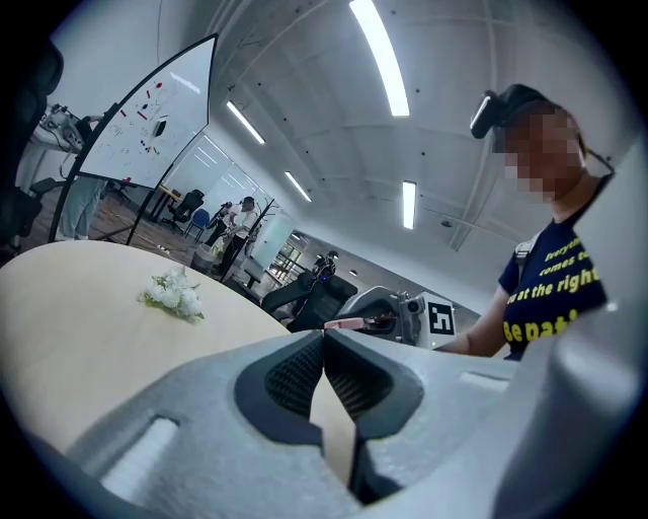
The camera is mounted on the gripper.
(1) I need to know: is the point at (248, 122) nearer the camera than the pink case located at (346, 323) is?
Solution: no
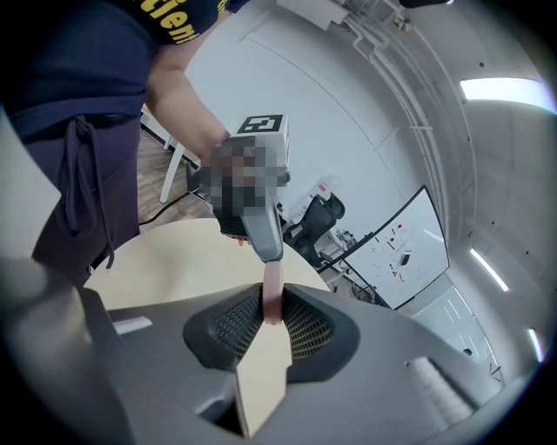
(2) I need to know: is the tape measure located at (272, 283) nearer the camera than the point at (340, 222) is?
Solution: yes
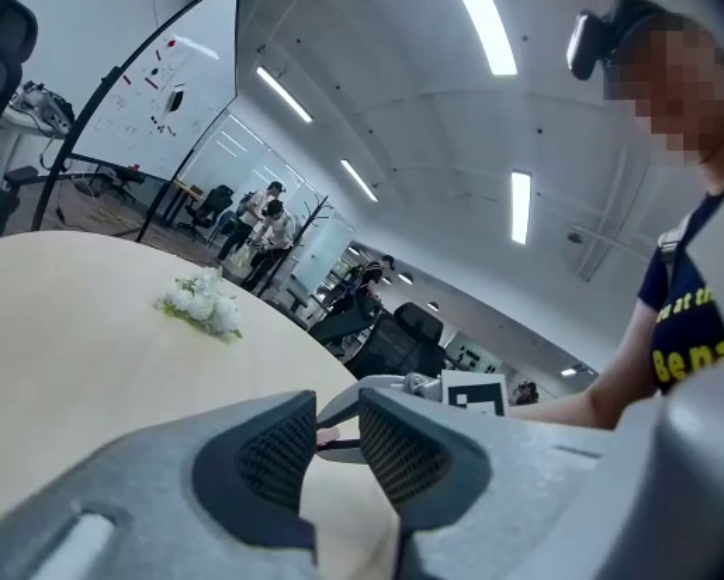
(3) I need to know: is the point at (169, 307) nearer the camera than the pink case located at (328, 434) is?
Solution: no
